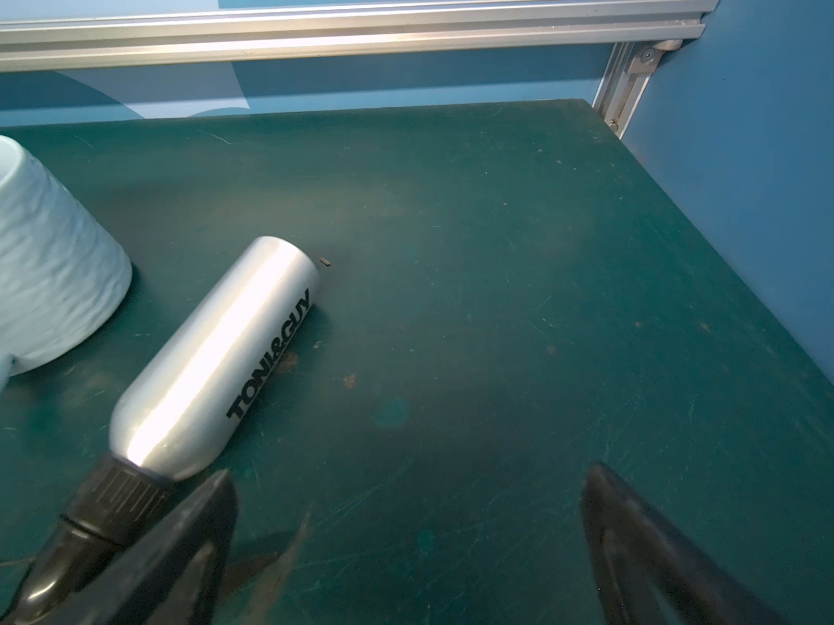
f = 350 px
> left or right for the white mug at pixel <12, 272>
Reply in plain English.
With respect to the fingers, the white mug at pixel <12, 272> is located on the left.
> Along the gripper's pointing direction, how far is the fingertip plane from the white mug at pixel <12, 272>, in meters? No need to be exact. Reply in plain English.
Only counting the approach direction, the white mug at pixel <12, 272> is forward of the fingertip plane by 0.09m.
